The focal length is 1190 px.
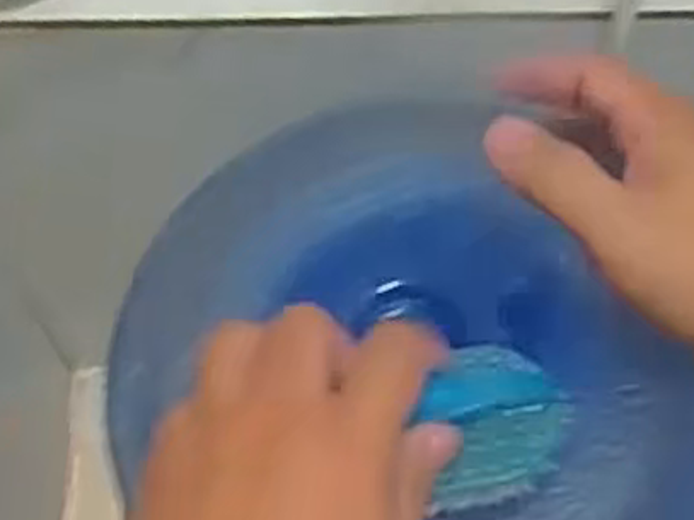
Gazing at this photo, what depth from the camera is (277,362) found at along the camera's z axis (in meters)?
0.404

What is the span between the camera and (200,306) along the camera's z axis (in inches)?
19.91

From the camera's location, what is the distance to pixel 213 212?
52.2cm

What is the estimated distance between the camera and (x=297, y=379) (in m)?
0.398

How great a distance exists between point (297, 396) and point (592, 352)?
11.9cm

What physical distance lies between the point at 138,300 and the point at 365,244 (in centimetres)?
10.0

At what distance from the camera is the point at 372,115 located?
20.72 inches

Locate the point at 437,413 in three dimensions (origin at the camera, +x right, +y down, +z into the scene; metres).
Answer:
(0.032, 0.054, 0.424)

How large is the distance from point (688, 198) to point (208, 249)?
0.689ft

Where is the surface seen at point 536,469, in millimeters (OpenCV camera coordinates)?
(68, 75, 434)

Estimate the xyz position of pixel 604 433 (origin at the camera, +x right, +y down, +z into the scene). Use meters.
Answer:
(0.094, 0.063, 0.442)

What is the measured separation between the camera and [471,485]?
43.3cm

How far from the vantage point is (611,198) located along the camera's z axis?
41.2 cm

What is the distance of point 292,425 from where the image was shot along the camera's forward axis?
384 millimetres

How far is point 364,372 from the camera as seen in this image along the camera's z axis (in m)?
0.393
